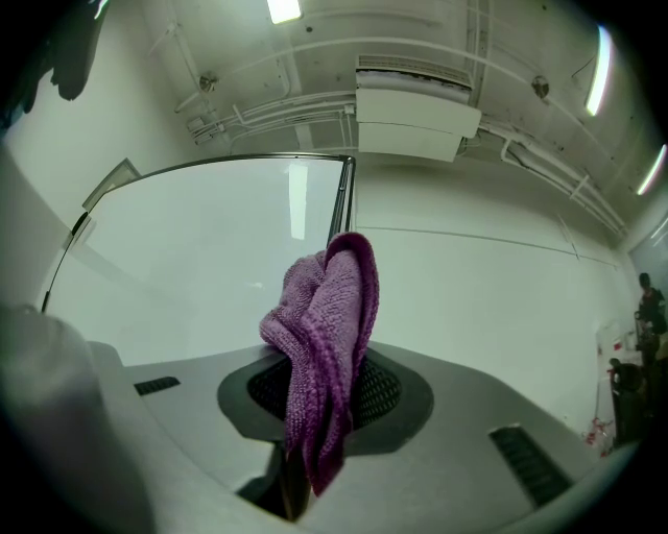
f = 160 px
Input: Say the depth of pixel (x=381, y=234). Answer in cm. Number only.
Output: 98.4
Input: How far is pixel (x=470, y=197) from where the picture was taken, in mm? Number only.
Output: 1065
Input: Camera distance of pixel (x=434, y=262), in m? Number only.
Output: 0.838
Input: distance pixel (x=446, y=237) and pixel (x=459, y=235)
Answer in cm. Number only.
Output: 11.9
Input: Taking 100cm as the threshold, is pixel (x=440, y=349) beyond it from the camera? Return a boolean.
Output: False
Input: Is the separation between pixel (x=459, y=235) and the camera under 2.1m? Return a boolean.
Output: True
